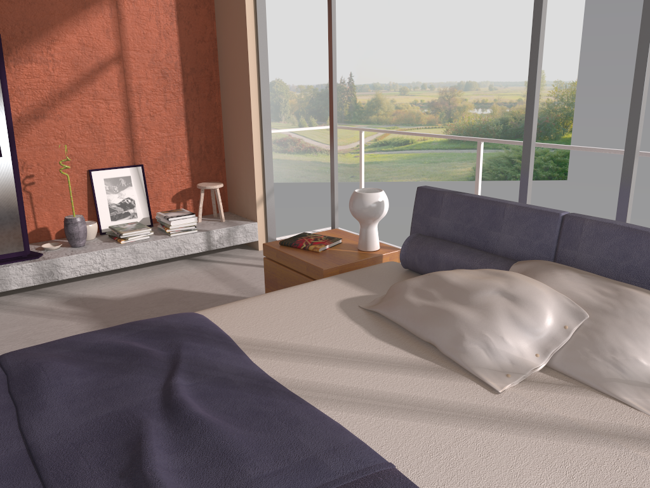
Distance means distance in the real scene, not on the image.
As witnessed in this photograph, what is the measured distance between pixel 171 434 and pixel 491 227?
1.70 metres

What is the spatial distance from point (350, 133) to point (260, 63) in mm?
17028

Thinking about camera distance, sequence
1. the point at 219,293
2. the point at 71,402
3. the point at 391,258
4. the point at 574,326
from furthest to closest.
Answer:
the point at 219,293 → the point at 391,258 → the point at 574,326 → the point at 71,402

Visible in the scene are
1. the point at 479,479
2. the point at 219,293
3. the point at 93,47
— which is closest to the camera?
the point at 479,479

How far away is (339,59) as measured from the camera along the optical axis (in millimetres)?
20811

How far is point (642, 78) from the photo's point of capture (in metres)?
2.39

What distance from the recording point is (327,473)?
136 cm

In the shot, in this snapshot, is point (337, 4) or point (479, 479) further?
point (337, 4)

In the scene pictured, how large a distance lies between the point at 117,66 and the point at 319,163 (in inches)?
684

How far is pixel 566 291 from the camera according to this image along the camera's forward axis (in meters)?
2.01

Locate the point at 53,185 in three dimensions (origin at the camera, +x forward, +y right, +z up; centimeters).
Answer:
(460, -222, 48)

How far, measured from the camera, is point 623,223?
2146 millimetres

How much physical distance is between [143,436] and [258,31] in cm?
398

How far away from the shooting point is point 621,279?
6.95ft

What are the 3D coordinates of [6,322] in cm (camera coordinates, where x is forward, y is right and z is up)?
(374, -211, -52)

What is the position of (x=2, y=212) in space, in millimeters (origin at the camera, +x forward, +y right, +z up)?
(4014, -2302, 224)

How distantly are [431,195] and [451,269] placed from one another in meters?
0.49

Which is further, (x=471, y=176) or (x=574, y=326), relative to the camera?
(x=471, y=176)

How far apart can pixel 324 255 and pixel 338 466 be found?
1827mm

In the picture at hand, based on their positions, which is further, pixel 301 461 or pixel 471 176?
pixel 471 176

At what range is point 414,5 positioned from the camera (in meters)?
20.1

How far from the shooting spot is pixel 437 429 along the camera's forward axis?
5.10ft

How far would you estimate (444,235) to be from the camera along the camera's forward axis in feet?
9.23
